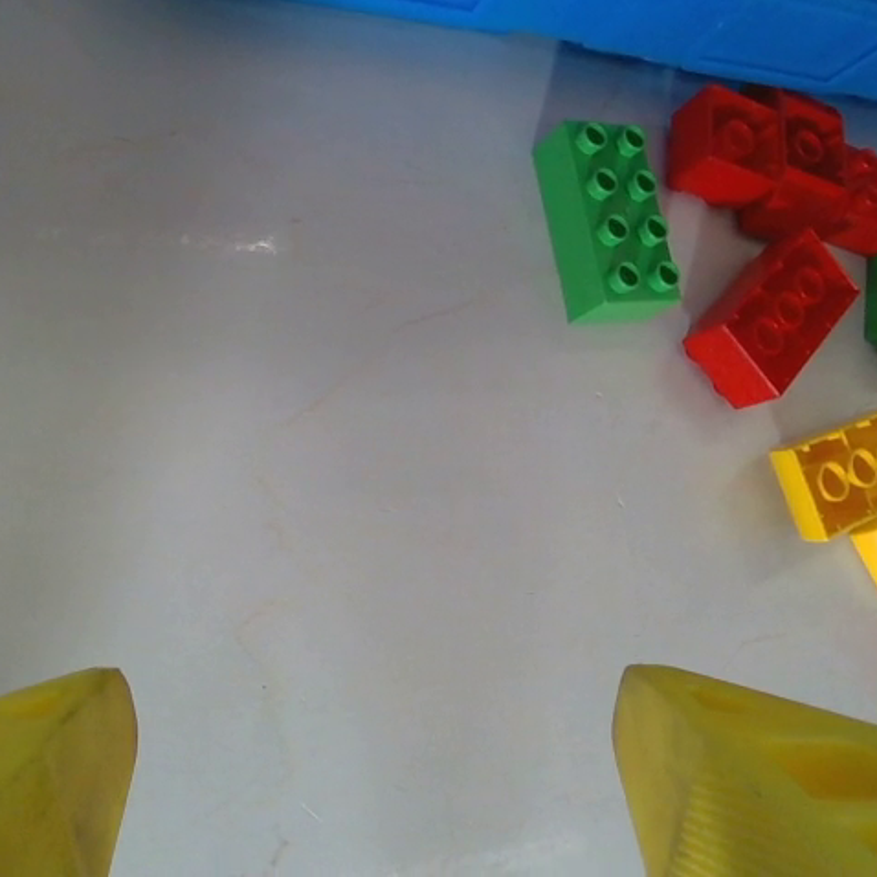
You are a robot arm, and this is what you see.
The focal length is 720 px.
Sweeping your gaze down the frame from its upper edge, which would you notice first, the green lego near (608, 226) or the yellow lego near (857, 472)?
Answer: The green lego.
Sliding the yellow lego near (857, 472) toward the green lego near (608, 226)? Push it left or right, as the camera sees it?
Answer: Left.
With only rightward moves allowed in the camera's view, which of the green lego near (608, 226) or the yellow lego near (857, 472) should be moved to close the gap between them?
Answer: The green lego.
